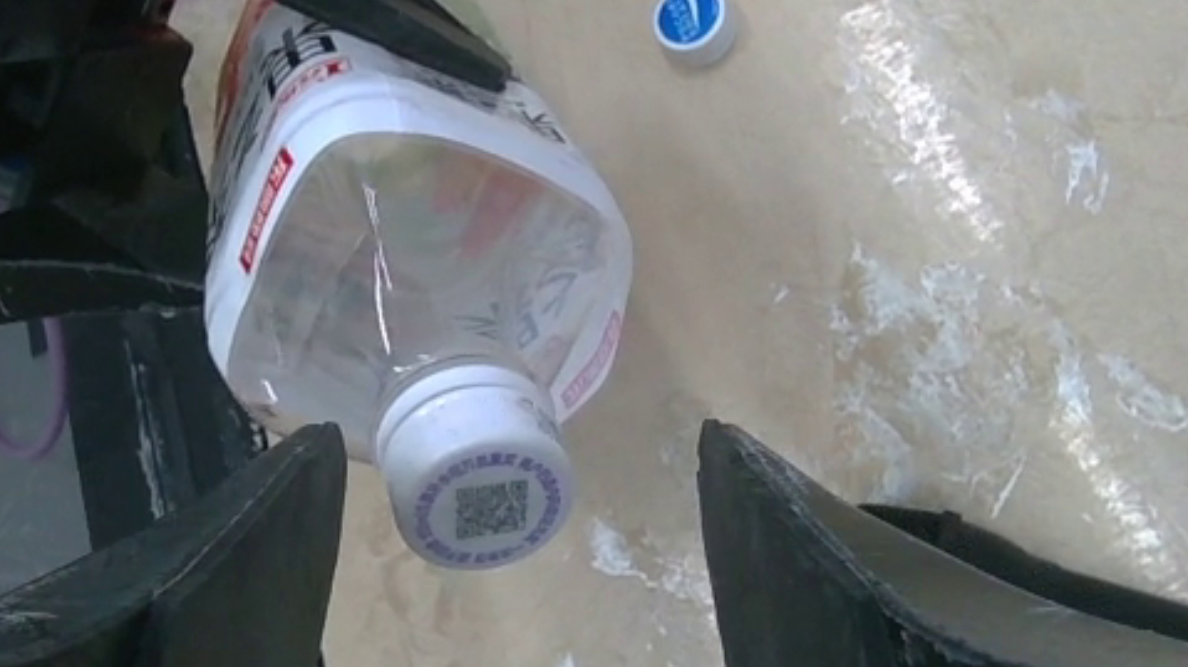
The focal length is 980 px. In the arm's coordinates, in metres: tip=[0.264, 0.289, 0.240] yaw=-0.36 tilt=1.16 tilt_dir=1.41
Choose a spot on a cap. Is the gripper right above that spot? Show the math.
Cap: at (469, 454)
Going straight down, the gripper lands at: (516, 444)
Offset right in the image ≈ -0.006 m
Offset up in the image ≈ -0.002 m
Image right, in the arm's axes = (cos(yaw), sin(yaw)) = (cos(-0.36), sin(-0.36)) = (0.936, -0.352)
Image up, in the arm's axes = (-sin(yaw), cos(yaw)) = (0.352, 0.936)
Move = offset right × image right + offset up × image up = -0.006 × (0.936, -0.352) + (-0.002) × (0.352, 0.936) = (-0.006, 0.000) m
Target = tip + move = (0.264, 0.289) + (-0.006, 0.000) = (0.258, 0.289) m
Distance to move = √((-0.006)² + 0.000²) = 0.006 m
Lined up (within 0.02 m)? 0.006 < 0.02, so yes
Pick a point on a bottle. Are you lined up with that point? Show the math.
Bottle: at (420, 256)
Going straight down, the gripper lands at: (516, 444)
Offset right in the image ≈ -0.022 m
Offset up in the image ≈ 0.035 m
Image right, in the arm's axes = (cos(yaw), sin(yaw)) = (cos(-0.36), sin(-0.36)) = (0.936, -0.352)
Image up, in the arm's axes = (-sin(yaw), cos(yaw)) = (0.352, 0.936)
Move = offset right × image right + offset up × image up = -0.022 × (0.936, -0.352) + 0.035 × (0.352, 0.936) = (-0.008, 0.041) m
Target = tip + move = (0.264, 0.289) + (-0.008, 0.041) = (0.256, 0.330) m
Distance to move = √((-0.008)² + 0.041²) = 0.042 m
Lined up (within 0.02 m)? 0.042 ≥ 0.02, so no
